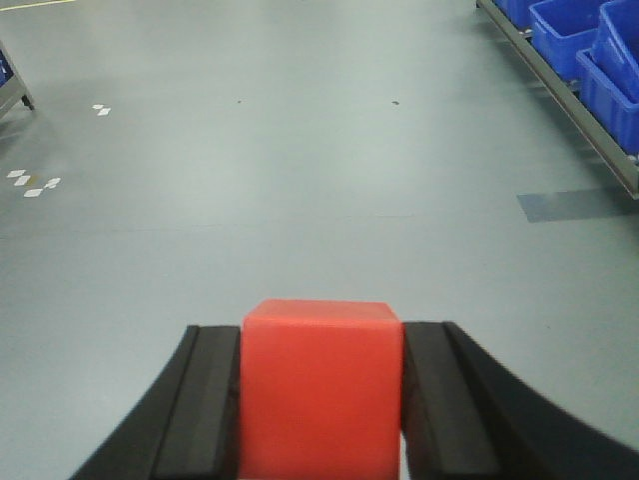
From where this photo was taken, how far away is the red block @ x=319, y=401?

About 0.11 m from the camera.

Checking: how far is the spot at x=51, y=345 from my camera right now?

1.39 m, roughly.

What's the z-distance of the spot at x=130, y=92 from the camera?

Looks like 2.46 m.

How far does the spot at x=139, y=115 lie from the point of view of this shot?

2.27 m, roughly.

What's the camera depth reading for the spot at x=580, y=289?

About 1.24 m from the camera.

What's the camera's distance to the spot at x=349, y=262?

It's about 1.43 m away.

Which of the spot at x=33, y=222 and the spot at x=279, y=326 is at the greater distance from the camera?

The spot at x=33, y=222 is deeper.

